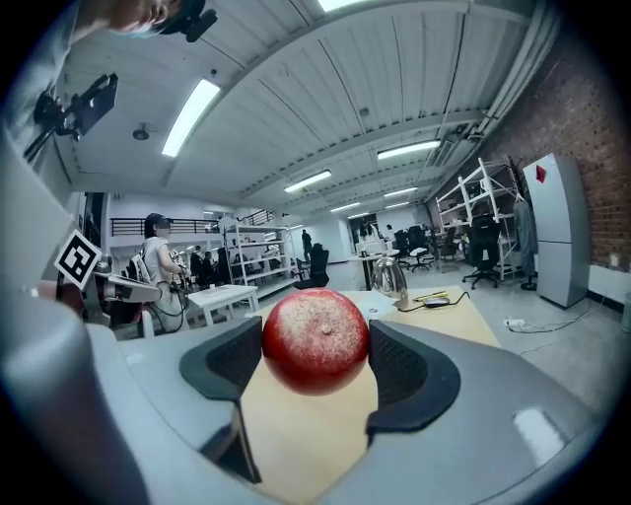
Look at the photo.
Q: What's the camera's distance to the spot at pixel column 313, row 253?
A: About 2.82 m
Q: what depth is the spot at pixel column 340, row 287 at
A: About 3.37 m
Q: Can you tell me which is farther away, the spot at pixel column 262, row 269 or the spot at pixel column 324, row 273?
A: The spot at pixel column 262, row 269
Q: Depth of the spot at pixel column 312, row 230 minus depth of the spot at pixel column 395, row 282?
A: About 5.07 m
Q: Camera-to-spot at pixel column 218, row 166 range?
A: About 2.24 m
Q: How far is it from the spot at pixel column 395, row 282 over to the spot at pixel column 340, row 287?
A: About 2.96 m
